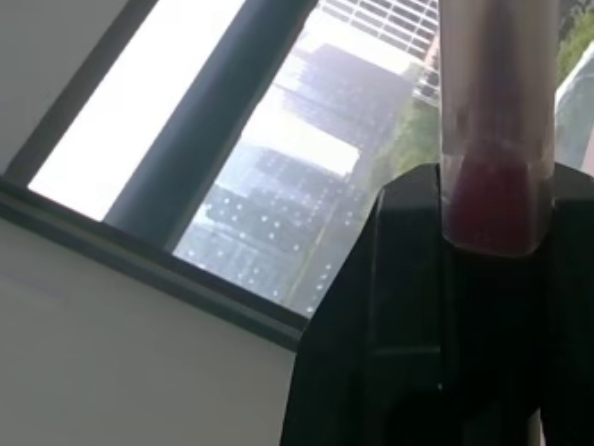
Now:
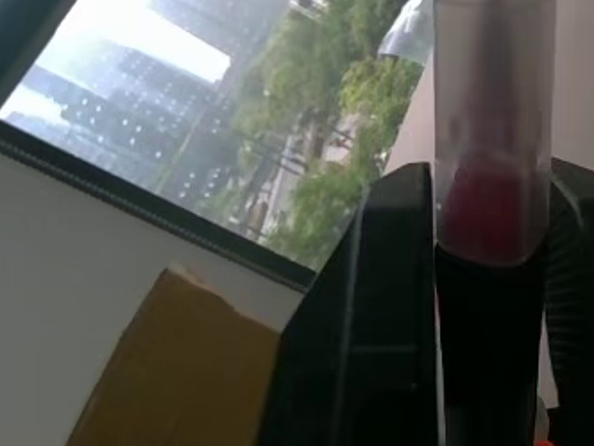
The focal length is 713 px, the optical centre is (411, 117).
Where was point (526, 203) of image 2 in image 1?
on the gripper
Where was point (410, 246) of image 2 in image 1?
on the gripper
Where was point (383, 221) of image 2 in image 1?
on the gripper
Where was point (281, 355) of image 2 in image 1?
on the gripper
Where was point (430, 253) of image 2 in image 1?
on the gripper
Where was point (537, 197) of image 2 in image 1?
on the gripper
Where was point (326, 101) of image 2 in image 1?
hidden
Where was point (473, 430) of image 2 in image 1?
on the gripper
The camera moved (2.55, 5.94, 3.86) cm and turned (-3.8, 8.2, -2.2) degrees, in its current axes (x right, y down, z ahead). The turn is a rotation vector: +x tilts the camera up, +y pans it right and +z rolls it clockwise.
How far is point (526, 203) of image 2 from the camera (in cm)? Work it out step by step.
Same point in image 1: it moves with the camera, so can't triangulate
Depth by eye ≈ 7.5 cm
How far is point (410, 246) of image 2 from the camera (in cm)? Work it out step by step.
Same point in image 1: it moves with the camera, so can't triangulate
Depth by eye ≈ 7.2 cm
